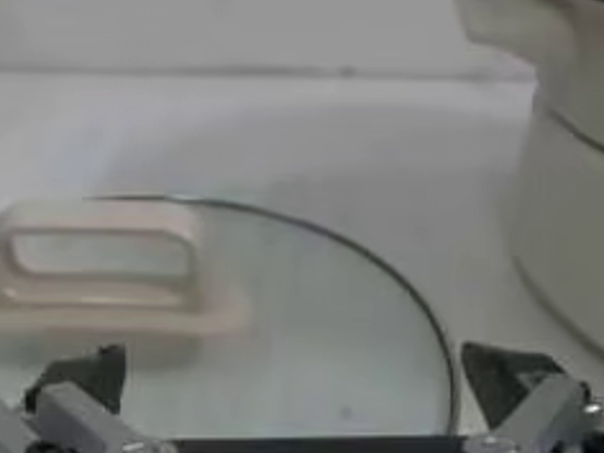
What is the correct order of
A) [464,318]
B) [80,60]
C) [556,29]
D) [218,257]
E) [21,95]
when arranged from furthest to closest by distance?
[80,60] > [21,95] > [218,257] > [464,318] > [556,29]

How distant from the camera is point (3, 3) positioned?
2.199ft

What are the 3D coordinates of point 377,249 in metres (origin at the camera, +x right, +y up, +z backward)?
(0.039, -0.011, -0.443)

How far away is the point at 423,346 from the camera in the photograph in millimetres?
364

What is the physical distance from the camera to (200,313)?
329 mm

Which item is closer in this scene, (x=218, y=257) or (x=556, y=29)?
(x=556, y=29)

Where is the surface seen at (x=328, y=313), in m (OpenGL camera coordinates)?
(0.012, -0.039, -0.385)

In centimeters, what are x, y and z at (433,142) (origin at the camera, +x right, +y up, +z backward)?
(8.8, 5.7, -57.0)

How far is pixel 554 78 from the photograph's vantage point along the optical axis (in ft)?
1.137

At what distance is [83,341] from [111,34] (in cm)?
39.2

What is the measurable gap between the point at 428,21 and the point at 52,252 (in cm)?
42.8

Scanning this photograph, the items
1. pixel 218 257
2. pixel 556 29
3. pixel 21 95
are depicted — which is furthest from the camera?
pixel 21 95

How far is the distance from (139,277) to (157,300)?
0.041 ft

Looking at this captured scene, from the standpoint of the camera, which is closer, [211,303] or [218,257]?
[211,303]

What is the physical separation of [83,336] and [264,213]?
0.461 ft

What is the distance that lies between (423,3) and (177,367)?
0.420 m

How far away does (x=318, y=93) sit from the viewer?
2.135ft

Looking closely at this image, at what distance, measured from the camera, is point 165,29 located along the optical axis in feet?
2.226

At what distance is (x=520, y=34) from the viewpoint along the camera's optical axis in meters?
0.338

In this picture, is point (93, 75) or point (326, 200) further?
point (93, 75)

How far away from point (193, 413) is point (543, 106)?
0.648ft

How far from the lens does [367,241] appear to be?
17.74 inches

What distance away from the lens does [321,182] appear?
1.674 ft
